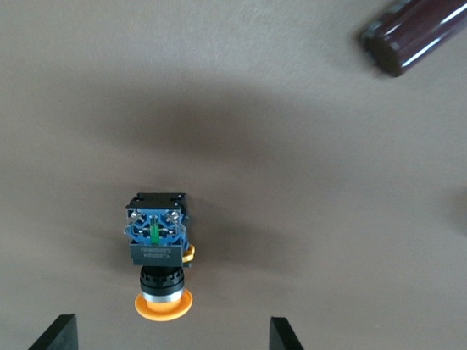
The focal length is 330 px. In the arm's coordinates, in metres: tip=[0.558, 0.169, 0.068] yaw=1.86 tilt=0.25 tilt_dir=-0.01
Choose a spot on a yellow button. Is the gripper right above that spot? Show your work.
Yellow button: pixel (158, 257)
Where the gripper would land: (186, 270)
Offset right in the picture ≈ -0.016 m
Offset up in the picture ≈ 0.012 m
Picture right, in the arm's axes = (cos(yaw), sin(yaw)) = (cos(1.86), sin(1.86)) = (-0.285, 0.958)
Picture up, in the arm's axes = (-sin(yaw), cos(yaw)) = (-0.958, -0.285)
Move = offset right × picture right + offset up × picture up = -0.016 × (-0.285, 0.958) + 0.012 × (-0.958, -0.285) = (-0.007, -0.019) m
Target = tip + move = (0.558, 0.169) + (-0.007, -0.019) = (0.551, 0.150) m
Length of the move = √((-0.007)² + (-0.019)²) = 0.02025 m
Lined up (within 0.02 m)? 0.02025 ≥ 0.02, so no
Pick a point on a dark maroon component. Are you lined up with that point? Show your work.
Dark maroon component: pixel (420, 35)
Where the gripper would land: (186, 270)
Offset right in the picture ≈ 0.111 m
Offset up in the picture ≈ 0.133 m
Picture right, in the arm's axes = (cos(yaw), sin(yaw)) = (cos(1.86), sin(1.86)) = (-0.285, 0.958)
Picture up, in the arm's axes = (-sin(yaw), cos(yaw)) = (-0.958, -0.285)
Move = offset right × picture right + offset up × picture up = 0.111 × (-0.285, 0.958) + 0.133 × (-0.958, -0.285) = (-0.159, 0.068) m
Target = tip + move = (0.558, 0.169) + (-0.159, 0.068) = (0.399, 0.237) m
Length of the move = √((-0.159)² + 0.068²) = 0.173 m
Lined up (within 0.02 m)? 0.173 ≥ 0.02, so no
